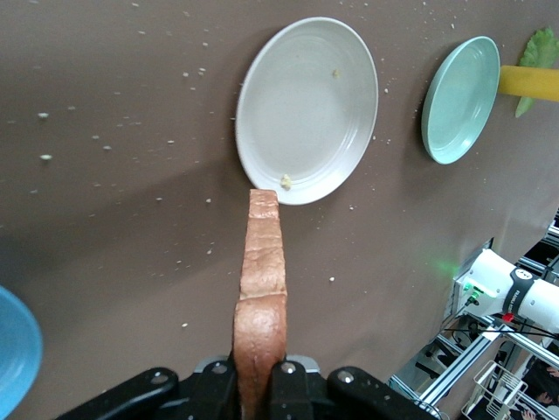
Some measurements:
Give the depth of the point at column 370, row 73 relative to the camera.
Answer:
39.9 centimetres
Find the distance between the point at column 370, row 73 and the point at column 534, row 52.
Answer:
51.6 centimetres
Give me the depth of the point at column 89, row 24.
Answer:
24.3 centimetres
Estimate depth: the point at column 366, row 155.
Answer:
49.1 centimetres
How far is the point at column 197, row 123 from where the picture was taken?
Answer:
32.0 centimetres
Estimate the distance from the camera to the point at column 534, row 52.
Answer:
67.7 centimetres
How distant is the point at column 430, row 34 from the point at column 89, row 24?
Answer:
43.1 centimetres
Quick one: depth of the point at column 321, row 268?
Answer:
53.5 centimetres
